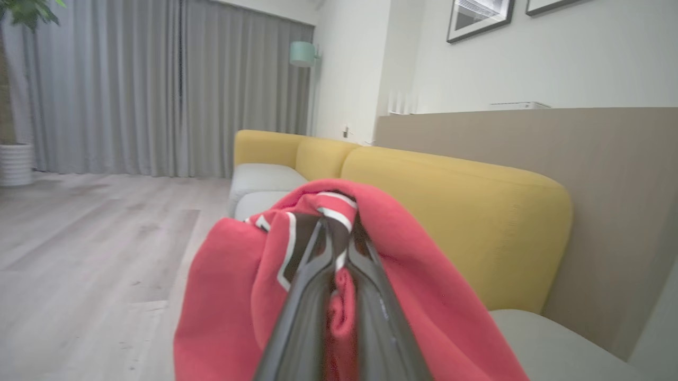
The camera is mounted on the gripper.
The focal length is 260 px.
The depth of the spot at pixel (276, 174) is 2.02 m.
The 3D distance between the wooden floor at (80, 238) and the spot at pixel (223, 168) comes to 2.02 m.
Relative to the camera, the wooden floor at (80, 238) sits at a depth of 1.38 m.
